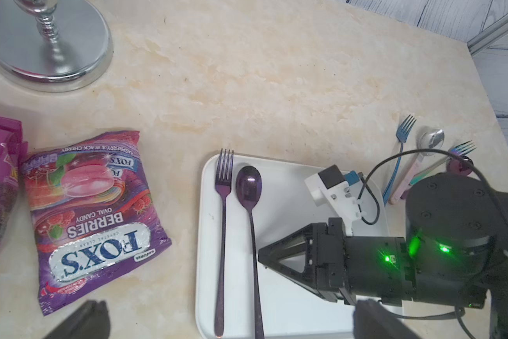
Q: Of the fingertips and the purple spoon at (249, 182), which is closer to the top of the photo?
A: The purple spoon at (249, 182).
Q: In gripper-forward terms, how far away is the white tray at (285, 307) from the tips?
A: 151mm.
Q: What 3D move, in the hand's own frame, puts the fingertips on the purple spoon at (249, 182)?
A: Right by 38mm, down by 99mm and forward by 237mm.
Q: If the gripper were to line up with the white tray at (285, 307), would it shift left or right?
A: Right.
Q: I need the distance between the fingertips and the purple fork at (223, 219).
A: 243mm.
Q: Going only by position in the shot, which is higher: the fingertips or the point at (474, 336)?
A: The fingertips.
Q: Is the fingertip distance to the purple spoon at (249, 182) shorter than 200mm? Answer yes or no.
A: No.
